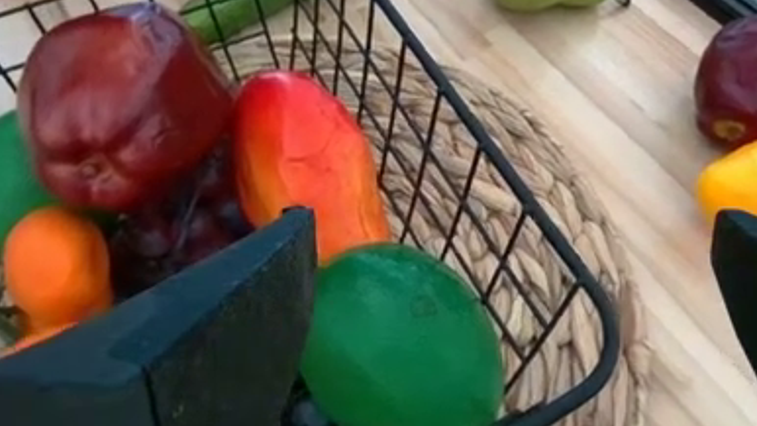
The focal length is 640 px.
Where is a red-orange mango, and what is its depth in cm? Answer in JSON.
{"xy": [299, 159], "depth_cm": 26.6}
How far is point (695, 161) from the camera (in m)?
0.390
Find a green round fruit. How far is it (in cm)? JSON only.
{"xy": [403, 344], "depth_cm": 21.0}
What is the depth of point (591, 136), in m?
0.397
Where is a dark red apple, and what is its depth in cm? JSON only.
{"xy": [118, 105], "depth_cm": 23.5}
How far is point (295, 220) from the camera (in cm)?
9.9
